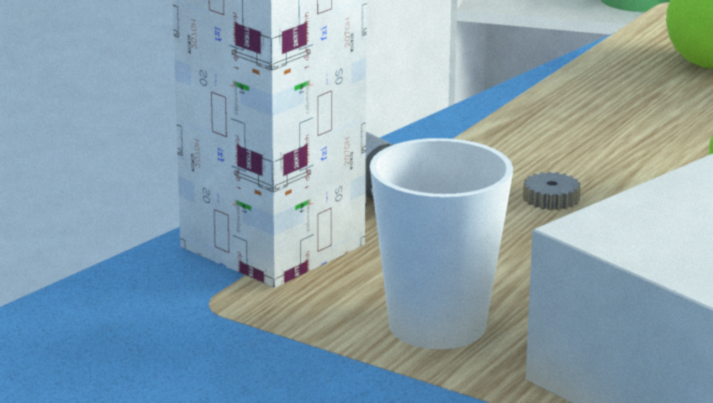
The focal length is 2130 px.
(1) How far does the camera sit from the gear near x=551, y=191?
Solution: Looking through the camera, the gear near x=551, y=191 is about 119.2 cm away.
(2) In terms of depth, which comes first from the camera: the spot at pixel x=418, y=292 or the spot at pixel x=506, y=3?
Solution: Comparing the spot at pixel x=418, y=292 and the spot at pixel x=506, y=3, the smaller distance from the camera belongs to the spot at pixel x=418, y=292.
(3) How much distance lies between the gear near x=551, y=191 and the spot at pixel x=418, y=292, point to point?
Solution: Going straight from the gear near x=551, y=191 to the spot at pixel x=418, y=292 covers 18.6 cm.
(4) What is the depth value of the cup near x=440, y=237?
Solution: The picture puts the cup near x=440, y=237 at a depth of 101.1 cm.
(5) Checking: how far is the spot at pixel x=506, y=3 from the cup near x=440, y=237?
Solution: The spot at pixel x=506, y=3 and the cup near x=440, y=237 are 161.5 cm apart.
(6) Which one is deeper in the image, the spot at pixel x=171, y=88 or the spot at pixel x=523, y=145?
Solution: Comparing the spot at pixel x=523, y=145 with the spot at pixel x=171, y=88, the object at greater depth is the spot at pixel x=171, y=88.
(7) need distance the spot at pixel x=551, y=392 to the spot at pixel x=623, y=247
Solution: Measured in 3D, the distance from the spot at pixel x=551, y=392 to the spot at pixel x=623, y=247 is 8.6 cm.
